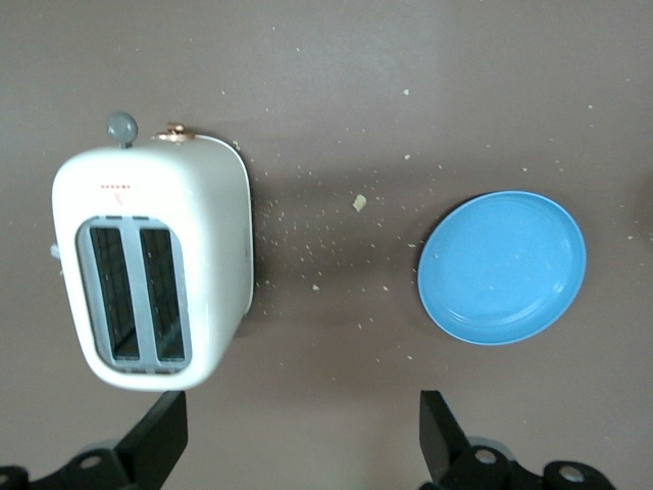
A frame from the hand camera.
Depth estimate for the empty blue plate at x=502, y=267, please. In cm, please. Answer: 48.6
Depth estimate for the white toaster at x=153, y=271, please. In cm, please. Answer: 34.5
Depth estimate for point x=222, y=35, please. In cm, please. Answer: 41.3
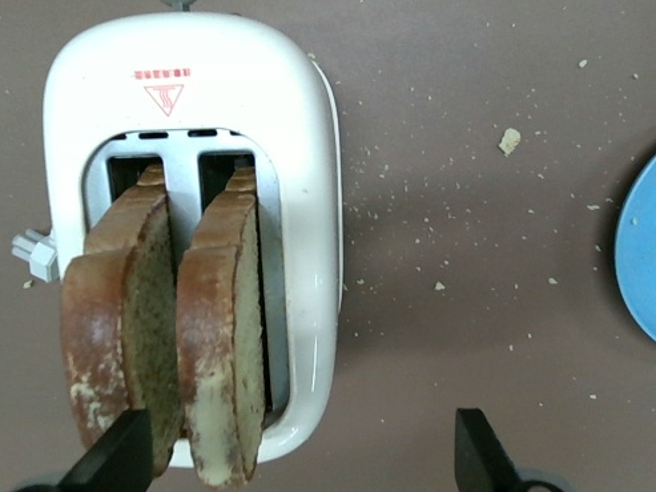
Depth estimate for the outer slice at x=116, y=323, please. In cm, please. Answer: 17.0
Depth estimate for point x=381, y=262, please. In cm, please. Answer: 40.2
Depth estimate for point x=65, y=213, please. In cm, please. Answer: 23.3
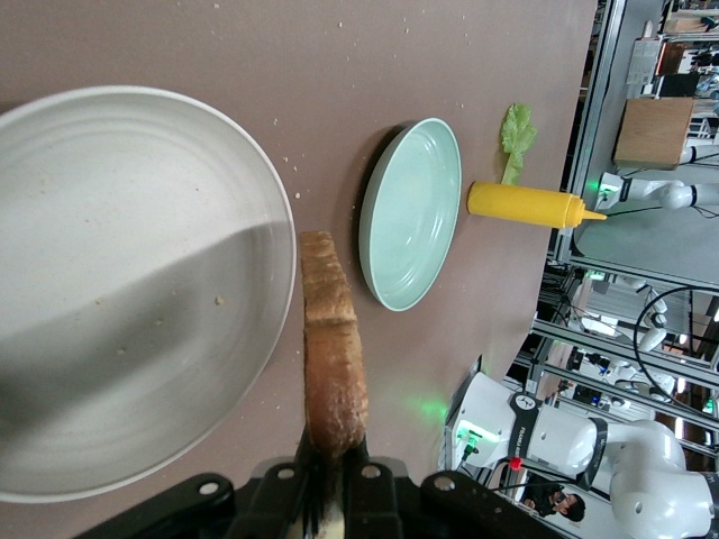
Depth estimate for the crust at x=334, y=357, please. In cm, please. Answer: 12.8
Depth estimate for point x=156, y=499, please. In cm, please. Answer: 10.5
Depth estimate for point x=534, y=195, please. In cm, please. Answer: 59.5
